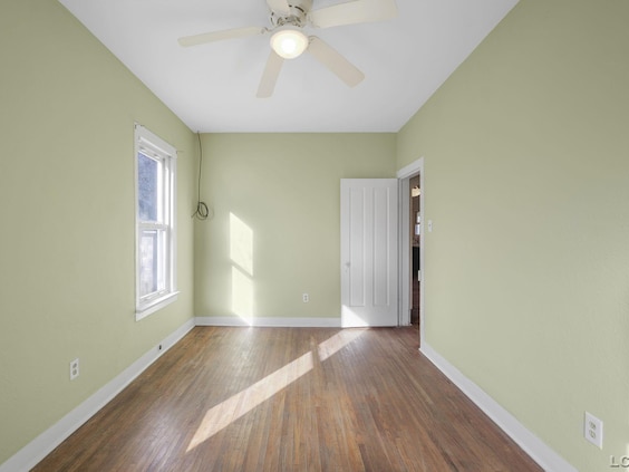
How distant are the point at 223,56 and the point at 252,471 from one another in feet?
9.12

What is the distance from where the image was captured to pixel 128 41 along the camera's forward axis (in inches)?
90.8

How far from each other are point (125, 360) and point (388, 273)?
3138mm

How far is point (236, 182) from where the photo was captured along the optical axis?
4.36 m

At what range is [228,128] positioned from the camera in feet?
13.8

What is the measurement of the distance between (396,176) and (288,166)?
147 centimetres

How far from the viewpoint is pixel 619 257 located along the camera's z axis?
4.68ft

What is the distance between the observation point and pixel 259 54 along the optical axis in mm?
2475

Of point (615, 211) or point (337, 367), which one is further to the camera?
point (337, 367)

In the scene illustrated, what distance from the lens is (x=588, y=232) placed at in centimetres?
156

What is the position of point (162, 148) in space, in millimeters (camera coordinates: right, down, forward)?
(-1615, -921, 3368)

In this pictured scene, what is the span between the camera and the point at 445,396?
2558 mm

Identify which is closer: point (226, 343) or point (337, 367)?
point (337, 367)

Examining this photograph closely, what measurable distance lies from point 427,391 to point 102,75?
137 inches

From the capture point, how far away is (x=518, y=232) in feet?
6.63

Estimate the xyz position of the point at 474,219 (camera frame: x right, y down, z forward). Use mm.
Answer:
(1215, -128, 2523)

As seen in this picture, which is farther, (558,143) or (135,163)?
(135,163)

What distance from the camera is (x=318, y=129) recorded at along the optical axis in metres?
4.30

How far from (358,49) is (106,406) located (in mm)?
3221

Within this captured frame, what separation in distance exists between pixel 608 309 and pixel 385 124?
10.4 feet

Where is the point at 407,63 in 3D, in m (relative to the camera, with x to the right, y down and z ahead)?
(0.74, -1.39, 2.64)

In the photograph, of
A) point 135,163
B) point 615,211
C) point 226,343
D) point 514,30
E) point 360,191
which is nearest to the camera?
point 615,211

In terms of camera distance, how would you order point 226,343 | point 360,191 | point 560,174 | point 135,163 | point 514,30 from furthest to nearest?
point 360,191 → point 226,343 → point 135,163 → point 514,30 → point 560,174
